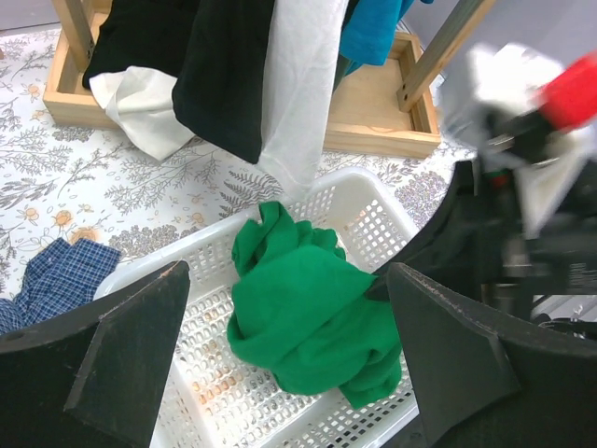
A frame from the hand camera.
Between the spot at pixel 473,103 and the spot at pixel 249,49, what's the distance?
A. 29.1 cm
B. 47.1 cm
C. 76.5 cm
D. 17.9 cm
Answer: D
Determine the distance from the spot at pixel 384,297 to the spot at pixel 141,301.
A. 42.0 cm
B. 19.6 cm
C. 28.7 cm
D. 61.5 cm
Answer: B
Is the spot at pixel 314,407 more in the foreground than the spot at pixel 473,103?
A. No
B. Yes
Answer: A
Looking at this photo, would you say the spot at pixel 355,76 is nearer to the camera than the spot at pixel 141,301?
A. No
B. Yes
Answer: A
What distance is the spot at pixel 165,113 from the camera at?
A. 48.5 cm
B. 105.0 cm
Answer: A
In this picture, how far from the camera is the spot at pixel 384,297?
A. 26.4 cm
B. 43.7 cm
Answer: A
